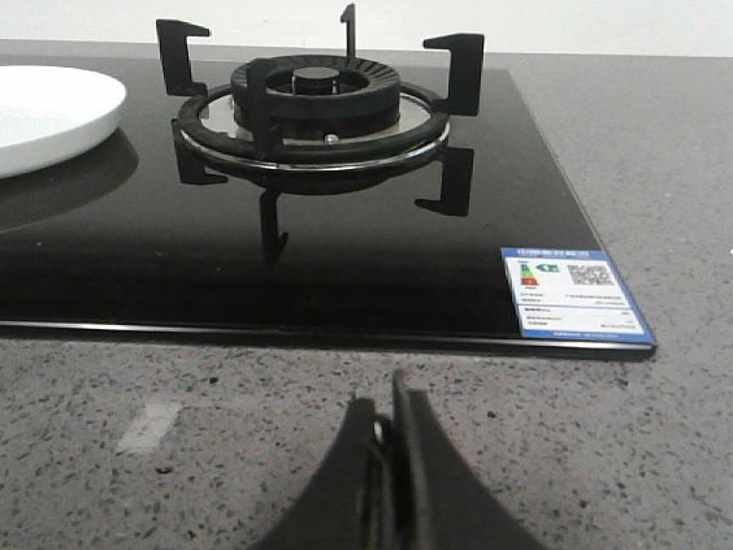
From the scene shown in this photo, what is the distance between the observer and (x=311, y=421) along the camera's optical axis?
0.20 m

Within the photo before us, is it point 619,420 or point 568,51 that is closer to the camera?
point 619,420

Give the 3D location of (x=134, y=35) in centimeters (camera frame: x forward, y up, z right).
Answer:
(68.2, 25.2, -24.4)

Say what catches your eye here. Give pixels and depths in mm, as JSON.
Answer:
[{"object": "label sticker", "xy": [573, 291], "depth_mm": 256}]

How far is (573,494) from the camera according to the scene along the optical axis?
179mm

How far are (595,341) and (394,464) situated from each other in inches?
6.04

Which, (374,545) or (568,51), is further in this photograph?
(568,51)

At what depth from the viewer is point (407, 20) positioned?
664 mm

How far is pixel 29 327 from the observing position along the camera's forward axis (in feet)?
0.78

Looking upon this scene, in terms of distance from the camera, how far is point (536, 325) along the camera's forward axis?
0.24 meters

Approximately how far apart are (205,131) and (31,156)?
96mm

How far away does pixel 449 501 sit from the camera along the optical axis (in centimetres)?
7.7

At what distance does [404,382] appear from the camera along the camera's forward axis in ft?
0.71

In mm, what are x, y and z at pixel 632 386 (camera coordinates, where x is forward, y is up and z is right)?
(217, -38, 90)

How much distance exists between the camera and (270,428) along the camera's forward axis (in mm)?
200

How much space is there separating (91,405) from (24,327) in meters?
0.05

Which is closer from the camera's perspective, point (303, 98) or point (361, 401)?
point (361, 401)

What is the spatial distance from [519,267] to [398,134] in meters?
0.15
